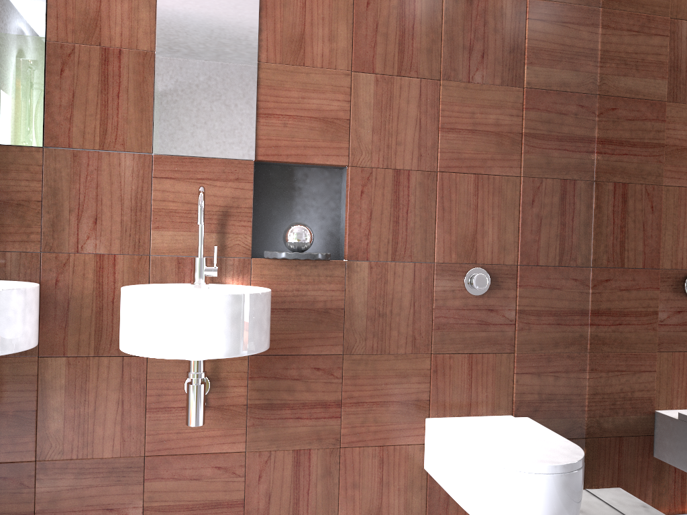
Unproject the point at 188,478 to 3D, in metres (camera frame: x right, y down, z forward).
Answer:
(-0.50, 0.71, 1.91)

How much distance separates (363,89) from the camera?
2.01 metres

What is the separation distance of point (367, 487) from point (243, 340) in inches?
32.1

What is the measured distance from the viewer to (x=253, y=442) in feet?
6.40

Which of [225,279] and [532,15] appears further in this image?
[532,15]

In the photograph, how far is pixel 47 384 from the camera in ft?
5.94

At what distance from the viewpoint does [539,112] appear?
214 centimetres

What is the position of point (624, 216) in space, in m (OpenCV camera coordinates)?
(0.96, -0.14, 2.03)

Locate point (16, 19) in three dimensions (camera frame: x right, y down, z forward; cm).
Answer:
(-97, -71, 177)

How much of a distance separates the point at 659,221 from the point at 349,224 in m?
0.98

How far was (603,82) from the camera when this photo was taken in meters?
2.16

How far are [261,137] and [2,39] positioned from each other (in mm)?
804

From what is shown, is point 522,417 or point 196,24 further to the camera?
point 522,417

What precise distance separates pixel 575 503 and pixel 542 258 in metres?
0.86

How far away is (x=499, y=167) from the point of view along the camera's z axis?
6.94 ft

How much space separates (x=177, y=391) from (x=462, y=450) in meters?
0.90

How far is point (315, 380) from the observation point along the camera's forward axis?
6.53 feet

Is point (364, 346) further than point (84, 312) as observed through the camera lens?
Yes

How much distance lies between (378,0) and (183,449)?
1617mm

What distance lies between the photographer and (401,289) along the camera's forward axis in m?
2.05

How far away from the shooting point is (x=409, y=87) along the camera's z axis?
204 centimetres
